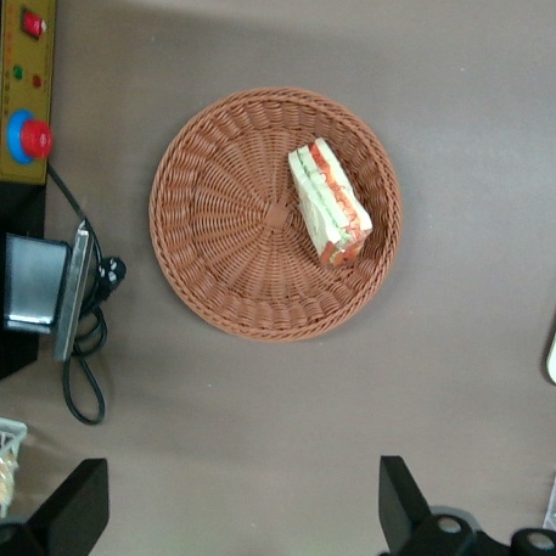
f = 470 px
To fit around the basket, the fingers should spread 0.29 m.
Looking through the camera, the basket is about 0.58 m away.
